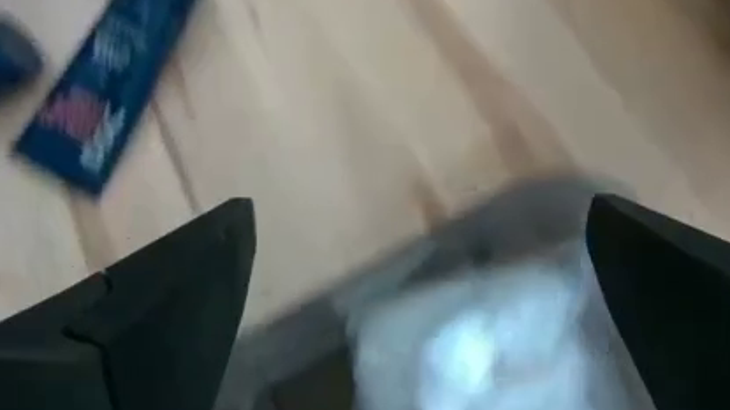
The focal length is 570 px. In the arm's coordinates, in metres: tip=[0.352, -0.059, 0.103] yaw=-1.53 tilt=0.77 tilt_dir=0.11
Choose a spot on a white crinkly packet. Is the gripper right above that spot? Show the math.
White crinkly packet: pixel (481, 344)
Spot straight below the gripper: (430, 283)
Error right in the image ~ 0.013 m
Error up in the image ~ -0.018 m
Image right, in the arm's axes = (cos(yaw), sin(yaw)) = (cos(-1.53), sin(-1.53)) = (0.041, -0.999)
Image up, in the arm's axes = (-sin(yaw), cos(yaw)) = (0.999, 0.041)
Move = error right * image right + error up * image up = 0.013 * (0.041, -0.999) + (-0.018) * (0.999, 0.041) = (-0.017, -0.014) m
New position = tip + move = (0.352, -0.059) + (-0.017, -0.014) = (0.335, -0.073) m
Distance to move = sqrt((-0.017)**2 + (-0.014)**2) = 0.022 m
Lined up (within 0.02 m)? 0.022 >= 0.02, so no
